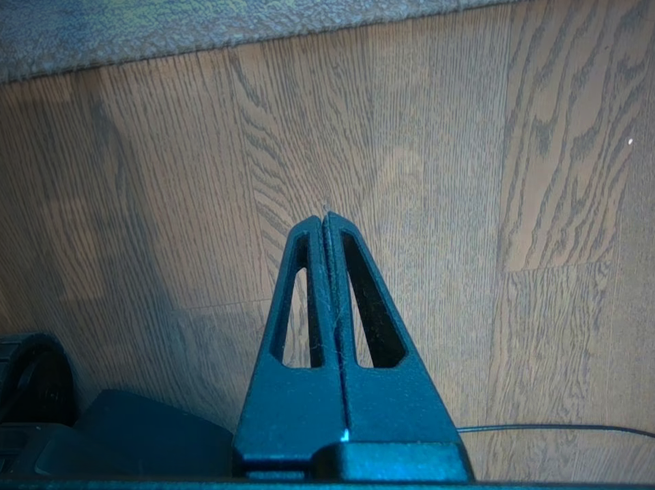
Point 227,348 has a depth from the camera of 525 mm.
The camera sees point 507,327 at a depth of 529 mm.
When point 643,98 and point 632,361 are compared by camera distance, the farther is point 632,361.
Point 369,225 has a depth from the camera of 470 mm.
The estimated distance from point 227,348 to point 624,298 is 460 mm.
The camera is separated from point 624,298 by 525 mm.
